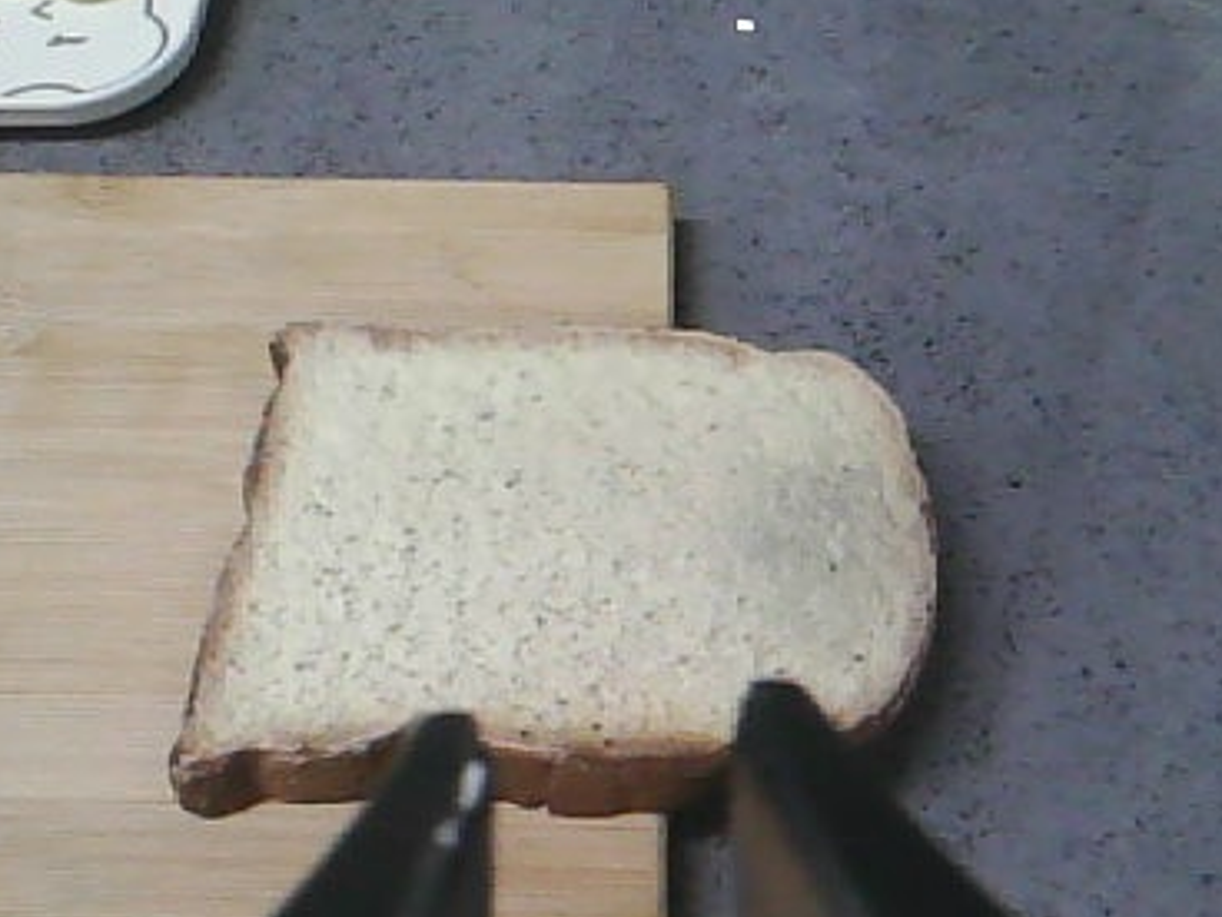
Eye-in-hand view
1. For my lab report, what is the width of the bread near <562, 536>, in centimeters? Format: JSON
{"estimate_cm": 13.6}
